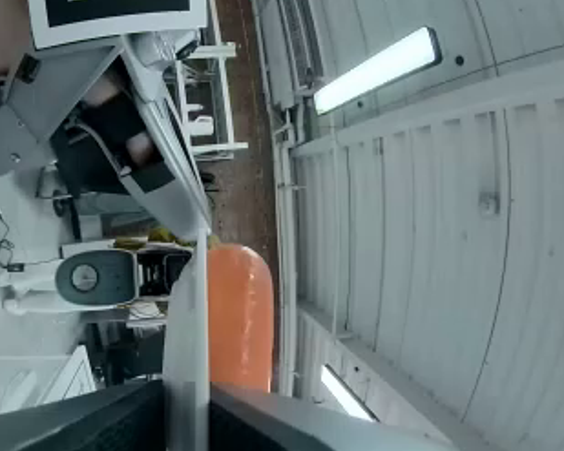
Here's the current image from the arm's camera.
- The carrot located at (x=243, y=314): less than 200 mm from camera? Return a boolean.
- True
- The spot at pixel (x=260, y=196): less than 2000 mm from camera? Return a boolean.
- False
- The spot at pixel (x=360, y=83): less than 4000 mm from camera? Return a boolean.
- True
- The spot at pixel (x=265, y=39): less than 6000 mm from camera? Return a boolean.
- True
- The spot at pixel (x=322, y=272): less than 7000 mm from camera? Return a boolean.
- True
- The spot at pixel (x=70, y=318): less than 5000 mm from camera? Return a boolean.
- True
